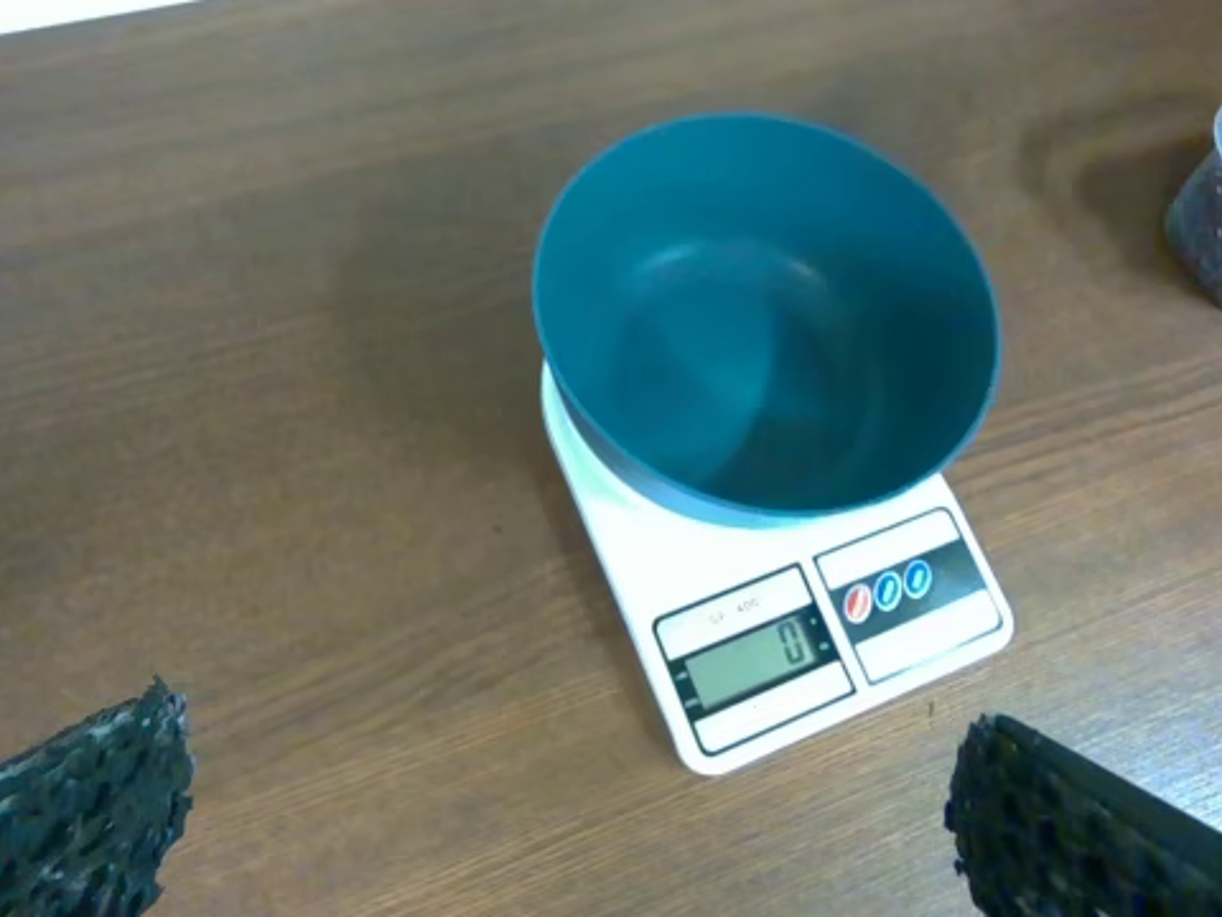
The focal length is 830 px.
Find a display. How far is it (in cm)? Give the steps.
Location: (767, 653)
Endpoints: (696, 685), (805, 637)
Size in the image = sqrt((805 - 696)**2 + (685 - 637)**2) = 119 px
True size ~ 4.9 cm
Distance = focal length * true size / size in the image = 830 * 4.9 / 119 = 34.2 cm
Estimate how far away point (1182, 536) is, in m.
0.386
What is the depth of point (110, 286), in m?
0.392
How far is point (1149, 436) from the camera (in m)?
0.407
